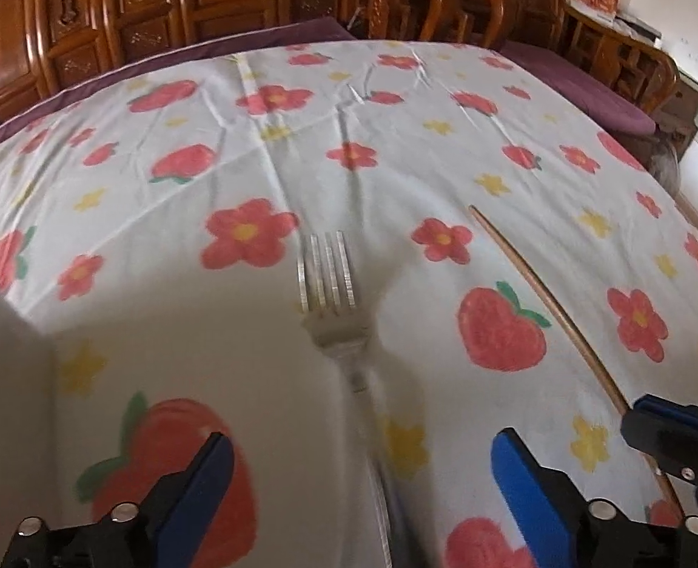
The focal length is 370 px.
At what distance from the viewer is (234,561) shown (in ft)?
0.344

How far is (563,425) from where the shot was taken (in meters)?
0.142

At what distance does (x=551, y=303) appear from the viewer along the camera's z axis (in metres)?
0.184

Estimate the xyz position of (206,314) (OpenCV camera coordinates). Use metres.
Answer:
(-0.068, 0.013, 0.170)

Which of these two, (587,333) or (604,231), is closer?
(587,333)

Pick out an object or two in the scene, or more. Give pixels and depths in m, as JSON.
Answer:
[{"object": "metal fork", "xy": [364, 408], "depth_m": 0.146}]

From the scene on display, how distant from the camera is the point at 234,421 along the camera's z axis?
0.457 ft

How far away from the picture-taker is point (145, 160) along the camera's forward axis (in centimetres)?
25.2

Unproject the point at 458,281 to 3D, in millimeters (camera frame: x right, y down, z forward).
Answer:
(56, -2, 188)

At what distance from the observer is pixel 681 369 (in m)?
0.162

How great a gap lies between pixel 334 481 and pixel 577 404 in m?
0.120

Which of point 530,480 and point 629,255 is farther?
point 629,255

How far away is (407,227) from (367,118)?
13.4 centimetres

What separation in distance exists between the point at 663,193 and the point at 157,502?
47.0 cm

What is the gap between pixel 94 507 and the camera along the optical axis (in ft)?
0.359

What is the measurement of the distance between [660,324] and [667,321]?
0.48 inches

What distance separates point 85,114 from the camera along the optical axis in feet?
1.070

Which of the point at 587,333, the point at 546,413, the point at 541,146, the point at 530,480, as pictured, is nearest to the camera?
the point at 530,480
